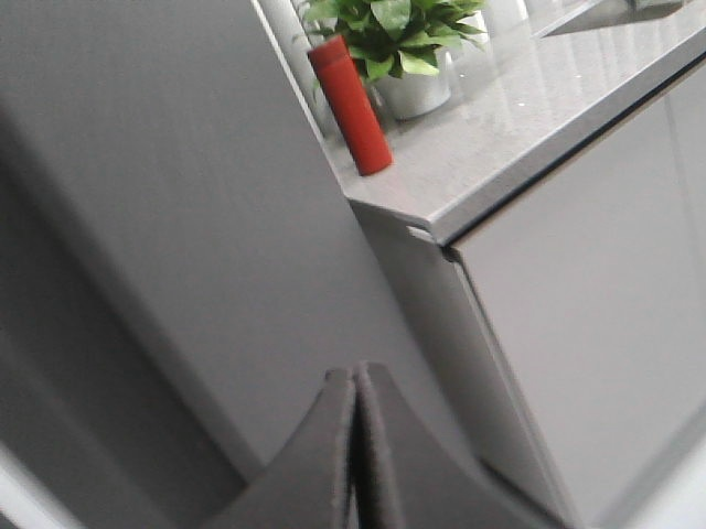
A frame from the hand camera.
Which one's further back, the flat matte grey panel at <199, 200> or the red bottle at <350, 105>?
red bottle

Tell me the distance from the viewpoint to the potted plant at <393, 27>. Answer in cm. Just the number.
110.9

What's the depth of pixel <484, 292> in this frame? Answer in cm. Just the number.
80.3

